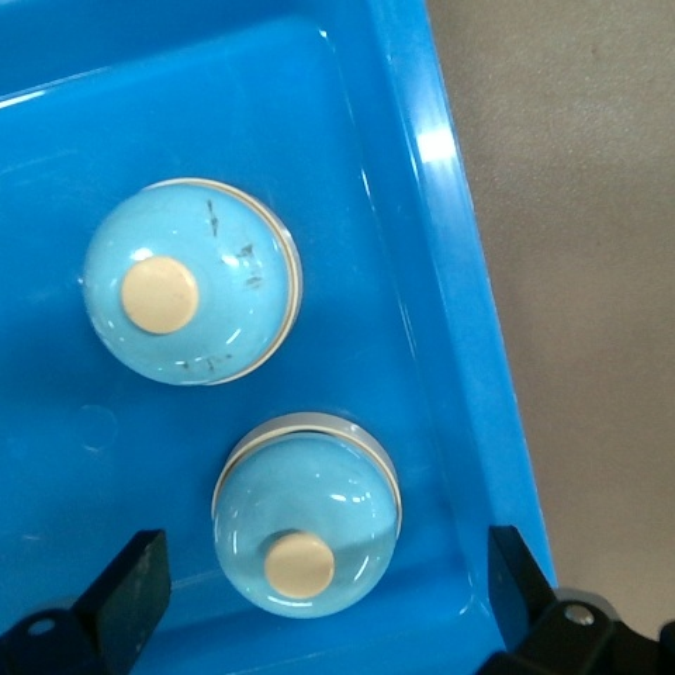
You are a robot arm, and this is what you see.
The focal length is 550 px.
<question>Can I get the width of the light blue bell? Answer in metres.</question>
<answer>0.057 m</answer>
